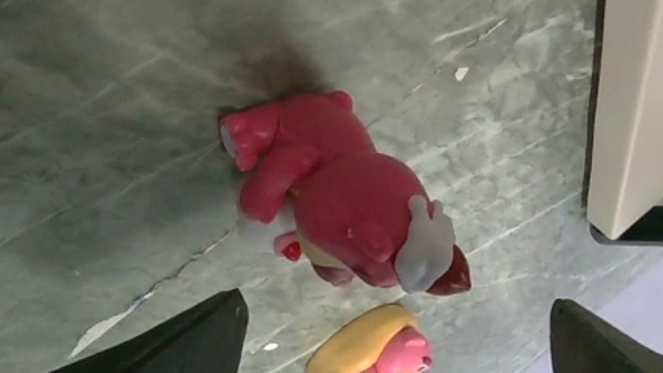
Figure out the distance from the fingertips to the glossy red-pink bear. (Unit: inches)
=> About 1.1 inches
